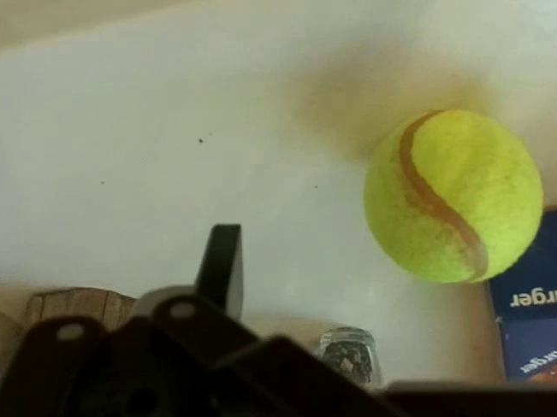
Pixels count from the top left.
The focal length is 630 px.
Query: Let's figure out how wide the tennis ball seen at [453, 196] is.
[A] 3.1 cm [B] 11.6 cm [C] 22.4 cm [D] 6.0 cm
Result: [D] 6.0 cm
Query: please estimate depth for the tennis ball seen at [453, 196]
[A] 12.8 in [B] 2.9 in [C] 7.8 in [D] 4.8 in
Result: [C] 7.8 in
